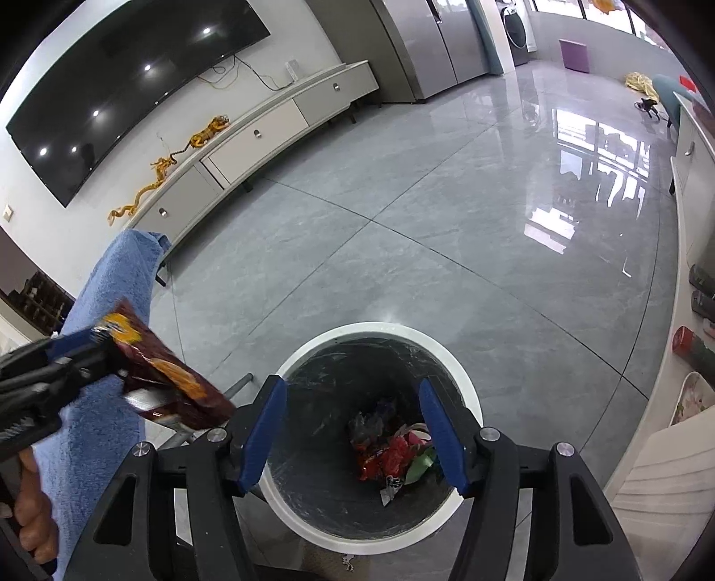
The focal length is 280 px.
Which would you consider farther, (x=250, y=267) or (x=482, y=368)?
(x=250, y=267)

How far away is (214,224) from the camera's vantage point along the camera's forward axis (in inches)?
55.22

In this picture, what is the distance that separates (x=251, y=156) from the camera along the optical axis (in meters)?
1.233

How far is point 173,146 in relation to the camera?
1113 mm

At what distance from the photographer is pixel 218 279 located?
40.73 inches

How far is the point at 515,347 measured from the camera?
47.2cm

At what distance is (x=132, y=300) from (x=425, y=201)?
79.9 centimetres

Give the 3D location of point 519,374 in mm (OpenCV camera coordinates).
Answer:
(315, 121, 442)

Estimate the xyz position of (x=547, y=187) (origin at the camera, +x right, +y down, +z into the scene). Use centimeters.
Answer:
(60.3, -38.5, 63.4)

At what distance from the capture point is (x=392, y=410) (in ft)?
1.374

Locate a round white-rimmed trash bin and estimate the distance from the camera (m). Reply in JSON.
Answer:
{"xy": [464, 385], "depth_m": 0.233}

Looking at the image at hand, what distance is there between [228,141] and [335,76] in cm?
74.7

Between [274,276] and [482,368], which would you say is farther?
[274,276]

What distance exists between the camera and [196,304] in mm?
1015

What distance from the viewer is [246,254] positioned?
1041 millimetres

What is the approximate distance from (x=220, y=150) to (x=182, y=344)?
3.184ft

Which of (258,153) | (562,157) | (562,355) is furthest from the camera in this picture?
(258,153)

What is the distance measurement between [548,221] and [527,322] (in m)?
0.328

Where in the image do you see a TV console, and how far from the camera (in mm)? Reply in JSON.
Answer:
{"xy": [268, 130], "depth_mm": 1194}
